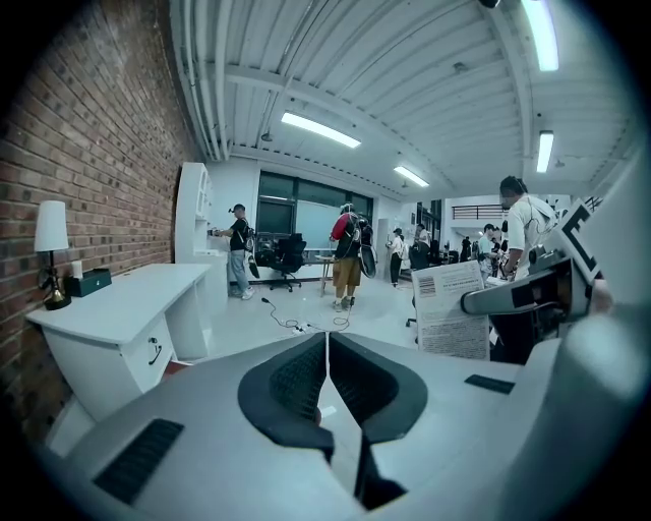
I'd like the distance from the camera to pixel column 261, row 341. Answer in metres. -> The depth is 1.46 m.
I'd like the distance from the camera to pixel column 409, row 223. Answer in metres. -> The depth is 5.20 m.
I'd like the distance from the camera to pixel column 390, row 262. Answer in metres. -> The depth is 4.48 m.
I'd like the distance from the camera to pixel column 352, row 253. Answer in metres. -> The depth is 2.20 m.
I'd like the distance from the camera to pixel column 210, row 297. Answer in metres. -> The depth is 1.83 m.
